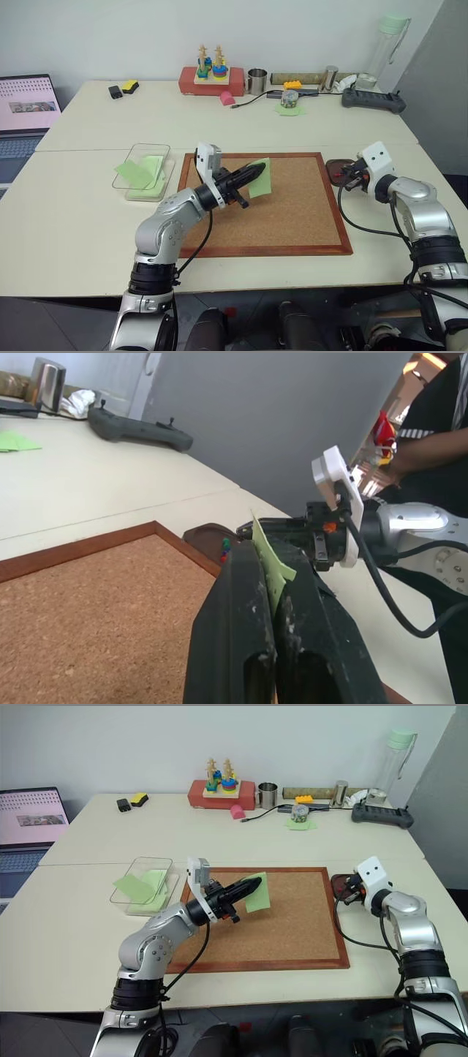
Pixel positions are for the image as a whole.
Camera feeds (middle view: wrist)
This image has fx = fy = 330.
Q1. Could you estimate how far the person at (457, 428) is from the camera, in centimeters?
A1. ~83.0 centimeters

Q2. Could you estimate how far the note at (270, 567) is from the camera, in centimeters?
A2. ~7.7 centimeters

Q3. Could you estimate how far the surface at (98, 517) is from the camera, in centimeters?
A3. ~34.9 centimeters

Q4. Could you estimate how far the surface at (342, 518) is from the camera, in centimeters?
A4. ~28.2 centimeters

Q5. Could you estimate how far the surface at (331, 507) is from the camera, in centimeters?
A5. ~28.4 centimeters

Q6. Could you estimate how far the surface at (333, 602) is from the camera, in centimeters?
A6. ~6.9 centimeters

